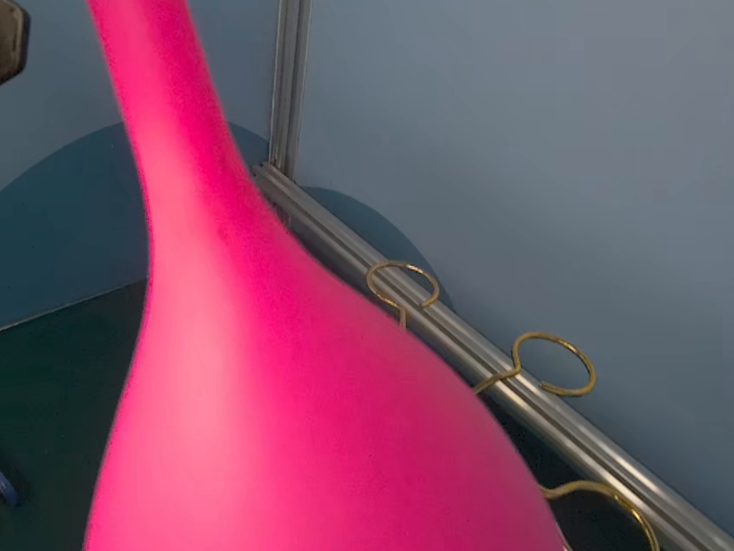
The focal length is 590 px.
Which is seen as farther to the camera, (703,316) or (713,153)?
(703,316)

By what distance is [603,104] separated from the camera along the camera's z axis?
0.567m

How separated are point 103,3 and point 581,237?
0.613 metres

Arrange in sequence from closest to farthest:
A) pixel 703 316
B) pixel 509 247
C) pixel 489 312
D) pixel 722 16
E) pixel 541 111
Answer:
pixel 722 16, pixel 703 316, pixel 541 111, pixel 509 247, pixel 489 312

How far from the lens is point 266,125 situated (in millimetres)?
913

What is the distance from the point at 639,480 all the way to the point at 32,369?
673 millimetres

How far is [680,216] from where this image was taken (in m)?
0.548

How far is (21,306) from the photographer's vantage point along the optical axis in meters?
0.773

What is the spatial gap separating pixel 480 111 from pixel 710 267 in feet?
0.878

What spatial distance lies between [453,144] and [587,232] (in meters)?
0.182

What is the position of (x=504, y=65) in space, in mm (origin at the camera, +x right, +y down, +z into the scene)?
(138, -202, 630)

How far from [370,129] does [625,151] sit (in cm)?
33.7

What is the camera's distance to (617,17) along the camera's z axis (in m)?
0.538

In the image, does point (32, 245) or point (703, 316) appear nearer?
point (703, 316)

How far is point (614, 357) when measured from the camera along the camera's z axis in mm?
636

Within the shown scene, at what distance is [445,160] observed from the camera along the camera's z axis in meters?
0.720

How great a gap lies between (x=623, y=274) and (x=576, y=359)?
0.366 ft

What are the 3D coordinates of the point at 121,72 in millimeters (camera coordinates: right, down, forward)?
(-27, -20, 61)

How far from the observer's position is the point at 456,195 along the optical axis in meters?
0.724

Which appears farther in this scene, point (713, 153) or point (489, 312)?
point (489, 312)

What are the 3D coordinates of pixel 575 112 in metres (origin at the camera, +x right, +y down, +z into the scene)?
(0.195, -0.145, 0.588)

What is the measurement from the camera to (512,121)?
63.9 centimetres

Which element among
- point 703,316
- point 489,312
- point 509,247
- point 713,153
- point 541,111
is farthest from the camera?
point 489,312
